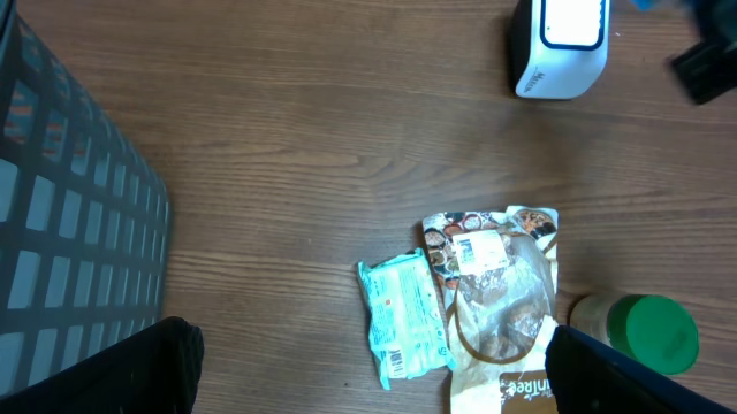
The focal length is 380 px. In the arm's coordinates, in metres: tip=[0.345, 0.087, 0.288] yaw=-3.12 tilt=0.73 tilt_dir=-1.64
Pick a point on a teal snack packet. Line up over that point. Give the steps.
Teal snack packet: at (408, 343)
Spot straight below the gripper: (343, 318)
Gap right in the picture ≈ 0.063 m
Gap up in the picture ≈ -0.021 m
Picture right, in the arm's axes = (cos(yaw), sin(yaw)) = (cos(-3.12), sin(-3.12)) = (-1.000, -0.022)
Picture up, in the arm's axes = (-sin(yaw), cos(yaw)) = (0.022, -1.000)
Move = gap right * picture right + gap up * picture up = 0.063 * (-1.000, -0.022) + (-0.021) * (0.022, -1.000) = (-0.063, 0.020) m
New position = tip + move = (0.345, 0.087) + (-0.063, 0.020) = (0.282, 0.107) m
Length of the move = sqrt((-0.063)^2 + 0.020^2) = 0.066 m
Lined up before moving (within 0.02 m)? 0.066 >= 0.02, so no
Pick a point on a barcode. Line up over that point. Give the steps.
Barcode: at (466, 251)
Spot straight below the gripper: (343, 318)
Gap right in the picture ≈ 0.119 m
Gap up in the picture ≈ 0.066 m
Picture right, in the arm's axes = (cos(yaw), sin(yaw)) = (cos(-3.12), sin(-3.12)) = (-1.000, -0.022)
Picture up, in the arm's axes = (-sin(yaw), cos(yaw)) = (0.022, -1.000)
Move = gap right * picture right + gap up * picture up = 0.119 * (-1.000, -0.022) + 0.066 * (0.022, -1.000) = (-0.118, -0.069) m
New position = tip + move = (0.345, 0.087) + (-0.118, -0.069) = (0.227, 0.018) m
Length of the move = sqrt((-0.118)^2 + (-0.069)^2) = 0.137 m
Lined up before moving (within 0.02 m)? 0.137 >= 0.02, so no
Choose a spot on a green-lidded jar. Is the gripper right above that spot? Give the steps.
Green-lidded jar: at (643, 323)
Spot straight below the gripper: (343, 318)
Gap right in the picture ≈ 0.255 m
Gap up in the picture ≈ -0.001 m
Picture right, in the arm's axes = (cos(yaw), sin(yaw)) = (cos(-3.12), sin(-3.12)) = (-1.000, -0.022)
Picture up, in the arm's axes = (-sin(yaw), cos(yaw)) = (0.022, -1.000)
Move = gap right * picture right + gap up * picture up = 0.255 * (-1.000, -0.022) + (-0.001) * (0.022, -1.000) = (-0.255, -0.005) m
New position = tip + move = (0.345, 0.087) + (-0.255, -0.005) = (0.090, 0.082) m
Length of the move = sqrt((-0.255)^2 + (-0.005)^2) = 0.255 m
Lined up (within 0.02 m)? 0.255 >= 0.02, so no
